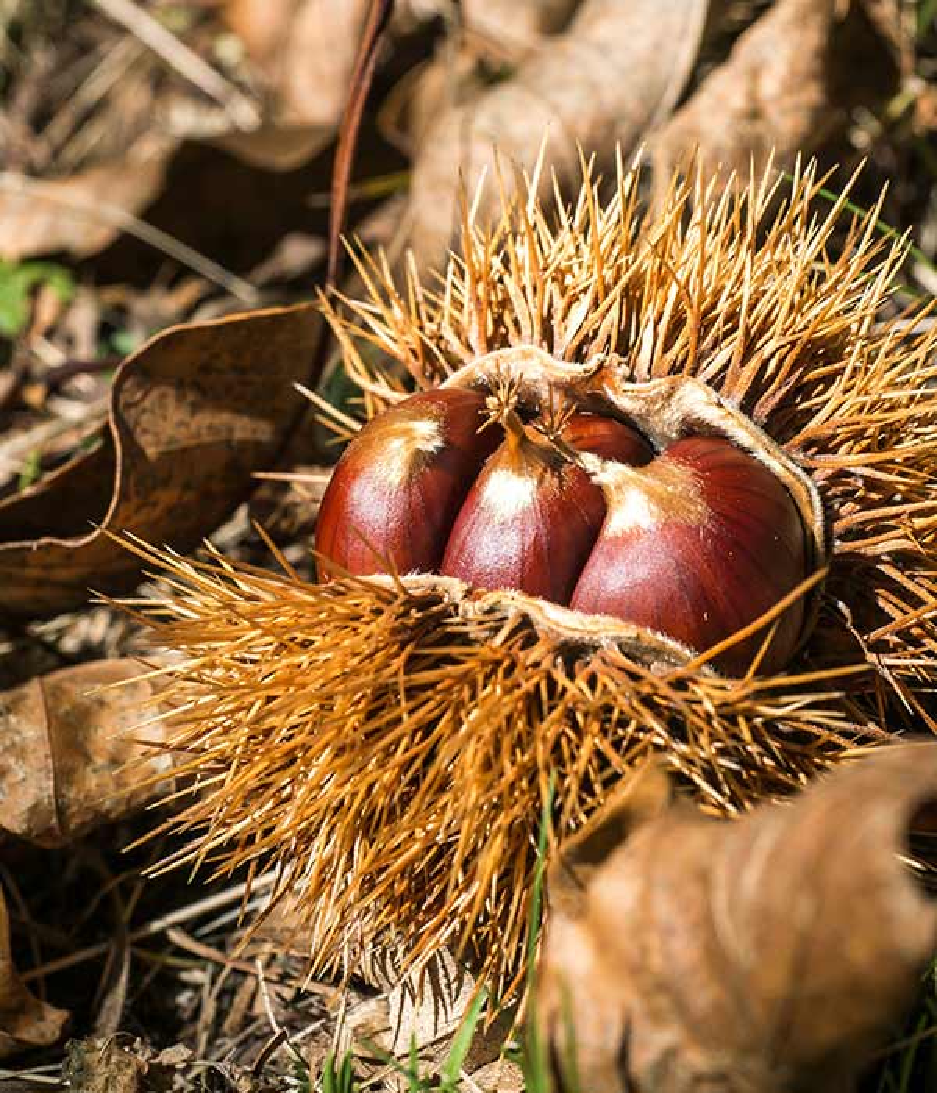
Q1. How long would a straight line from the point at (x=631, y=292) to the glossy brown chestnut seen at (x=697, y=550) be? Round it. Reply in plain English.
A1. A string stretched from the point at (x=631, y=292) to the glossy brown chestnut seen at (x=697, y=550) would measure 0.04 meters.

Q2. Measure the thin twig seen at (x=155, y=925) to the point at (x=634, y=388), straight line. Round it. Reply in plain English.
A2. In the real scene, the thin twig seen at (x=155, y=925) and the point at (x=634, y=388) are separated by 0.09 meters, point to point.

Q3. Less than 0.1 meters between the lens and the thin twig seen at (x=155, y=925)? (yes/no)
A3. no

Q4. Work out how far the point at (x=411, y=319) is from the point at (x=505, y=509). Round it. Reply in plain English.
A4. Going straight from the point at (x=411, y=319) to the point at (x=505, y=509) covers 0.04 meters.

